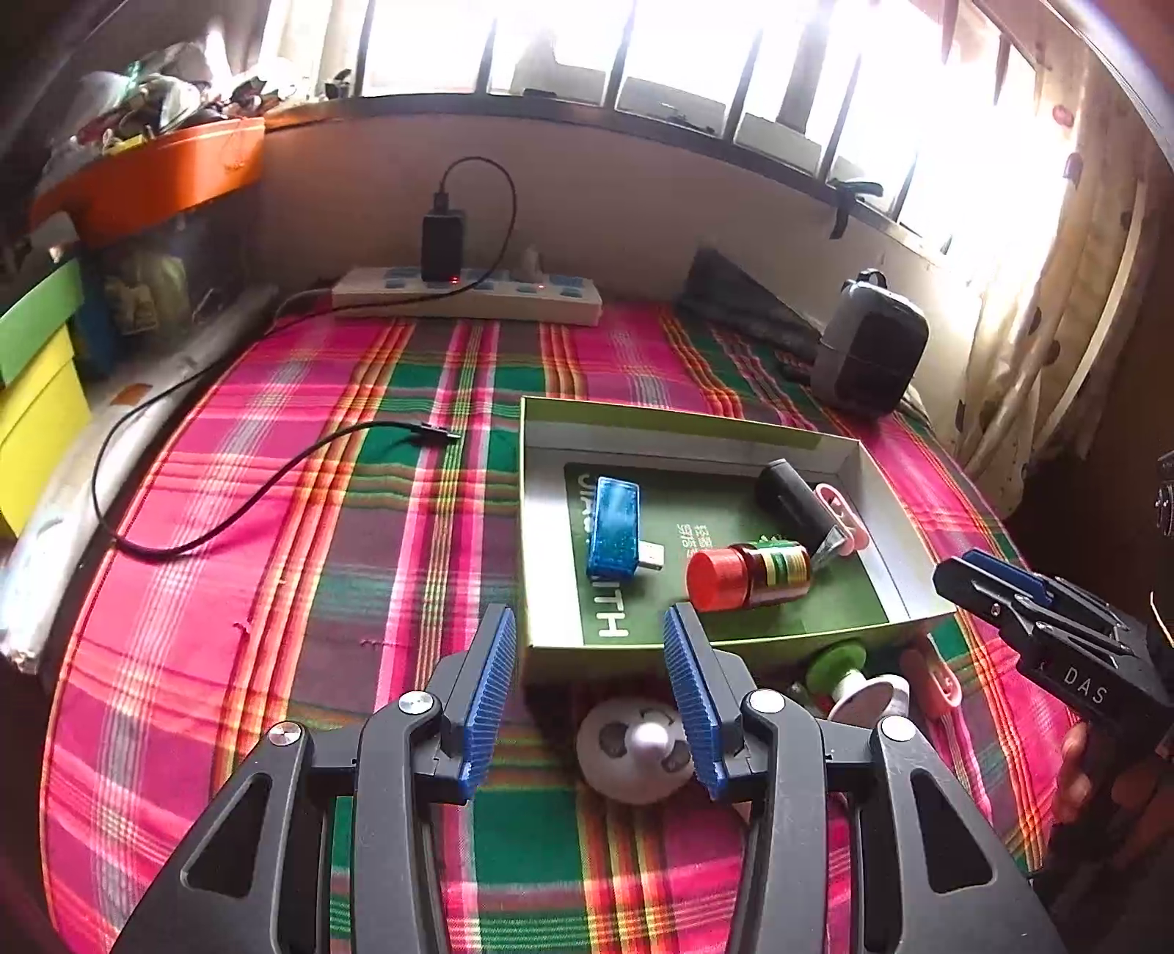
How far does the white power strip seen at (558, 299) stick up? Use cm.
approx. 2.6 cm
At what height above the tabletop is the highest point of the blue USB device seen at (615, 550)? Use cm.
approx. 2.1 cm
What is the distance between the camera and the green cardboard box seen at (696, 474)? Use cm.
approx. 27.5 cm
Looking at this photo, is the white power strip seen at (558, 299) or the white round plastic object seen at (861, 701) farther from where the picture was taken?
the white power strip
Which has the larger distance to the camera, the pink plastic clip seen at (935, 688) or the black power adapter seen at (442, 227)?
the black power adapter
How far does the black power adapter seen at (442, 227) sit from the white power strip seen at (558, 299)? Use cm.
approx. 12.9 cm
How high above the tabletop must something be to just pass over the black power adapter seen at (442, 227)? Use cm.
approx. 10.0 cm
